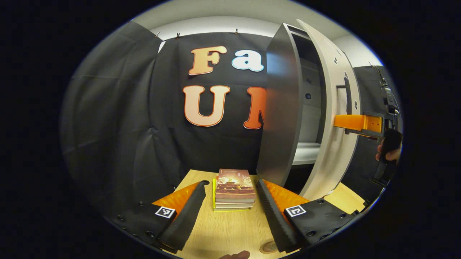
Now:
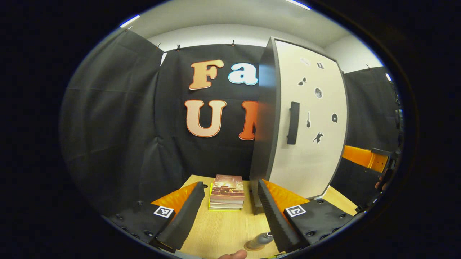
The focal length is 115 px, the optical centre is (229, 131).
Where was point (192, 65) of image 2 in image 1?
[192, 51]
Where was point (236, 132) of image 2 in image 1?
[240, 120]
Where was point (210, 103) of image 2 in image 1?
[212, 88]
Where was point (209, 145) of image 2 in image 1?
[210, 135]
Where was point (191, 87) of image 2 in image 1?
[190, 72]
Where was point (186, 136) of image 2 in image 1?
[183, 126]
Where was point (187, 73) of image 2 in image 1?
[187, 59]
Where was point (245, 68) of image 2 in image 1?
[249, 55]
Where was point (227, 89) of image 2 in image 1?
[231, 75]
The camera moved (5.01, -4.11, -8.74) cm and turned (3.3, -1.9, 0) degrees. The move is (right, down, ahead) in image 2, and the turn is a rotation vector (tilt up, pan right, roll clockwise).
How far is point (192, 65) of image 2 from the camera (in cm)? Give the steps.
Match in image 1: (192, 51)
Lens distortion: too large to triangulate
Depth by eye ≈ 83.1 cm
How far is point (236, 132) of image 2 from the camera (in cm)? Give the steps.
Match in image 1: (240, 120)
Lens distortion: small
Corrected for the turn = (240, 120) rotated by (-3.3, 1.9, 0) degrees = (244, 127)
Parallax in x = 244 − 236 = 8 px, too small to triangulate
Depth by eye ≈ 84.6 cm
